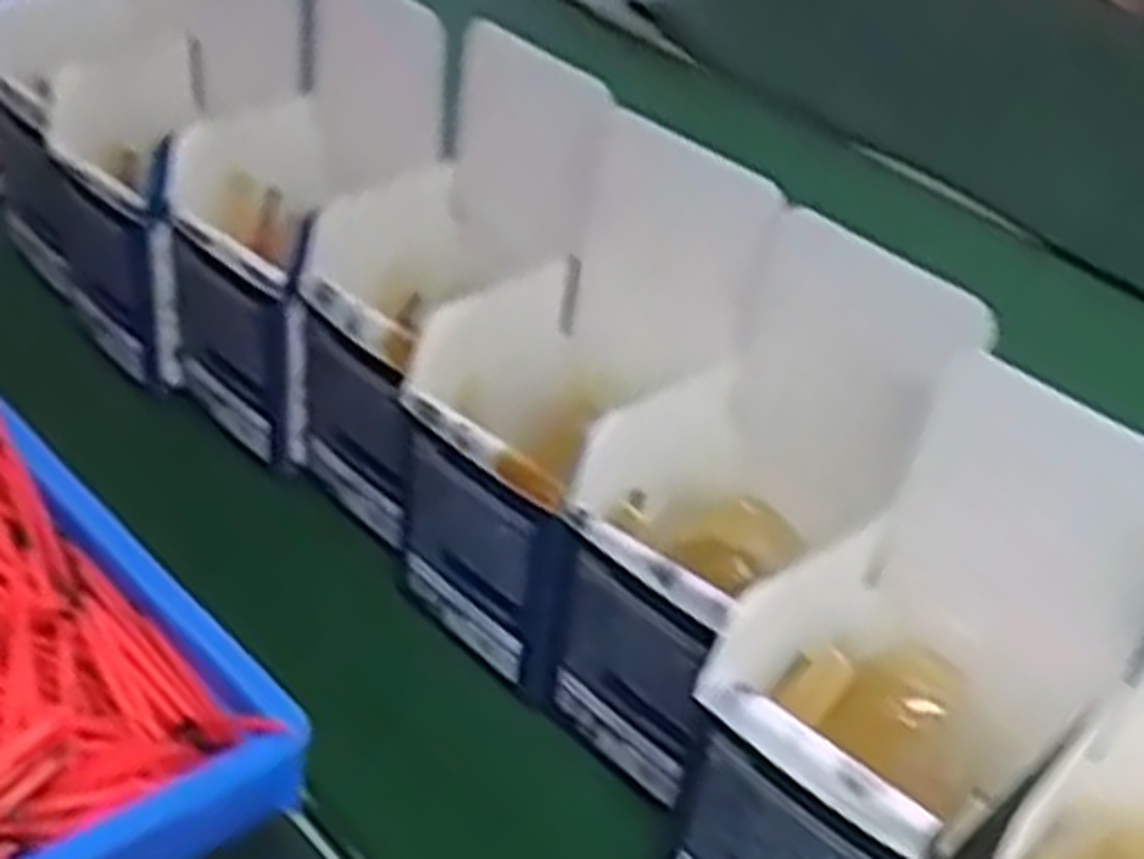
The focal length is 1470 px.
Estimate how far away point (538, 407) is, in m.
0.489
